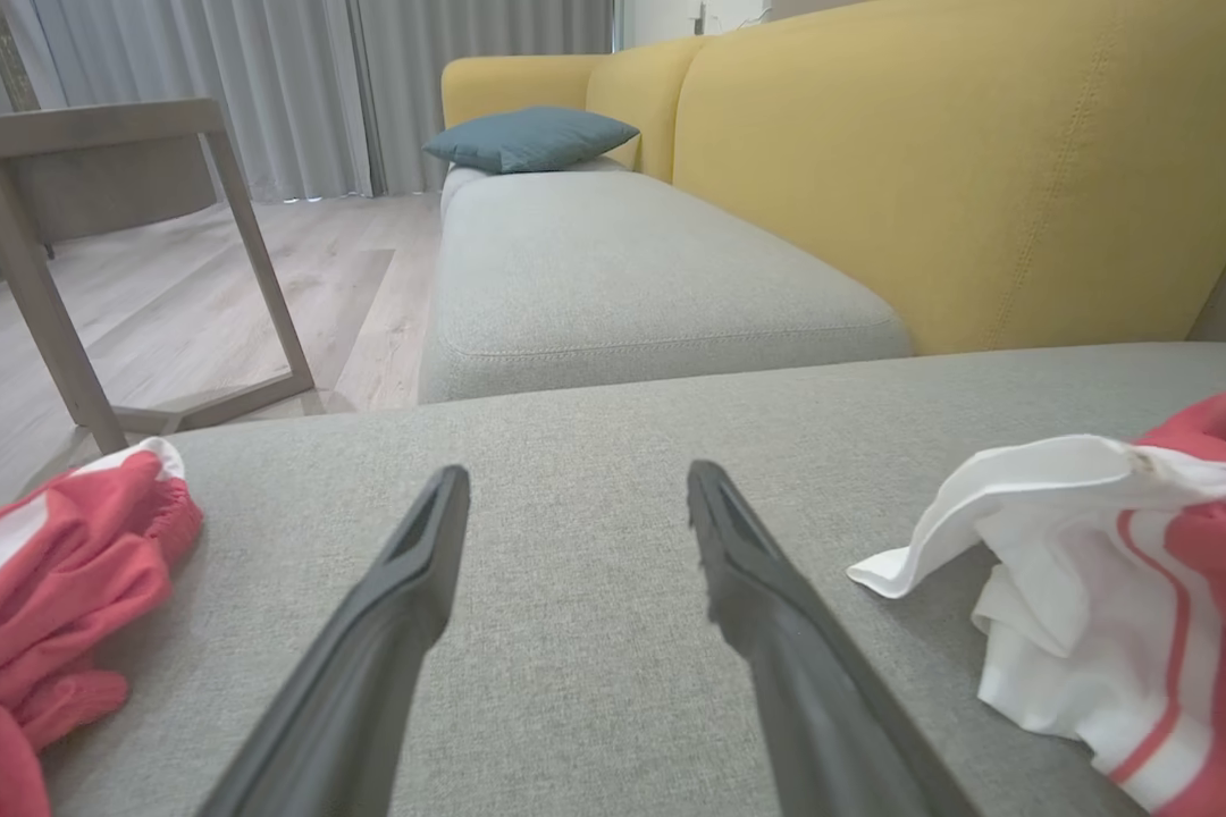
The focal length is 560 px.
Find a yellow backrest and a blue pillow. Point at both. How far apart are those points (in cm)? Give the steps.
Yellow backrest: at (984, 149), depth ≈ 56.7 cm
Blue pillow: at (529, 135), depth ≈ 153.8 cm
Offset across the image ≈ 77.2 cm
Depth offset = 153.8 − 56.7 = 97.1 cm
Straight-line distance = √(offset across the image² + depth offset²) = √(77.2² + 97.1²) = 124.0 cm
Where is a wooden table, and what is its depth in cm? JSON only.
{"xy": [43, 170], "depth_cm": 66.4}
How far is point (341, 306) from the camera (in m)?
1.69
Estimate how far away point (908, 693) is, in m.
0.19
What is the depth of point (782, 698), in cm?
6.9
